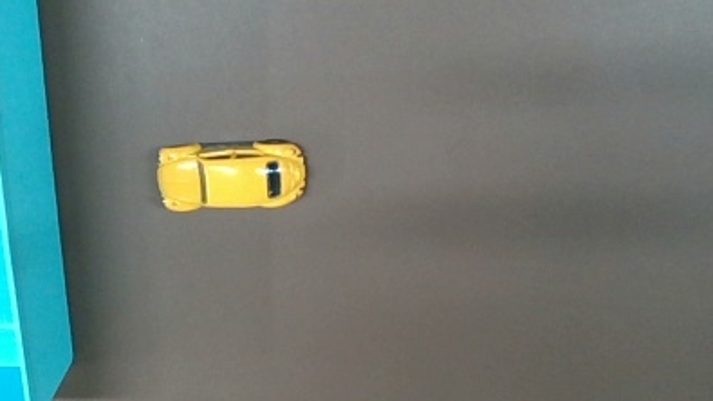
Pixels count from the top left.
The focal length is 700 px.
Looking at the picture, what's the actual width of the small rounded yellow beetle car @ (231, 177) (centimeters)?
4.4
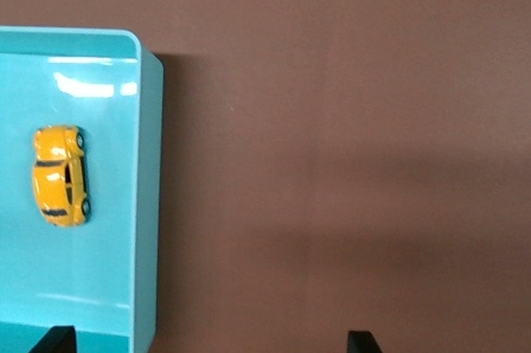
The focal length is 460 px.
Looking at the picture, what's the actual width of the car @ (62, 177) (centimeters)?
4.9
